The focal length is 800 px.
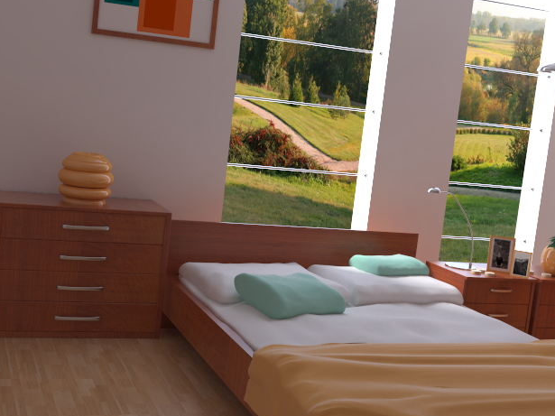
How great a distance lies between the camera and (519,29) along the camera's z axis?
6810 millimetres

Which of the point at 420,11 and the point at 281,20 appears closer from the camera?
the point at 420,11

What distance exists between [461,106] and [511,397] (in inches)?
180

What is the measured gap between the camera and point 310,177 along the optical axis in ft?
22.1

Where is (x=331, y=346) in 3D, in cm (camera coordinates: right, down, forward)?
(20, 50, 295)

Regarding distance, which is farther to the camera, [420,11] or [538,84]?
[538,84]

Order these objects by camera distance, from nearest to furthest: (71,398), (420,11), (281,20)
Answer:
1. (71,398)
2. (420,11)
3. (281,20)

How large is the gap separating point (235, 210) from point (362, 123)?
1.30m

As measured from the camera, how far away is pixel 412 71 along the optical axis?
4.64 m

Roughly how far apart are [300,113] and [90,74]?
9.57 feet

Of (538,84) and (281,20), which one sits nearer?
(538,84)

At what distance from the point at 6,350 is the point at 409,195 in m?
2.45

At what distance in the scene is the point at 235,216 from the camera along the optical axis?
660 centimetres

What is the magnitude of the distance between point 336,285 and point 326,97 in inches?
125

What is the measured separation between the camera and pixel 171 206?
4216 mm

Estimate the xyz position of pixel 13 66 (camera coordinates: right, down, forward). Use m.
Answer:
(-1.29, -0.69, 3.81)

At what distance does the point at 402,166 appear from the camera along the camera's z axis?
4.70 m

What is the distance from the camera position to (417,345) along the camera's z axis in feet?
10.0

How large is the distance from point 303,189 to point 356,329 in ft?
11.6

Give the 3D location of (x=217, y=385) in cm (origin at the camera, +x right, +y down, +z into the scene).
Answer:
(-25, 74, 334)

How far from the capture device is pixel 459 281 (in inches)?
164

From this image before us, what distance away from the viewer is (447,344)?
3.12 meters

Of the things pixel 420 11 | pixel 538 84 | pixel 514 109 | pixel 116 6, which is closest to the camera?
pixel 116 6
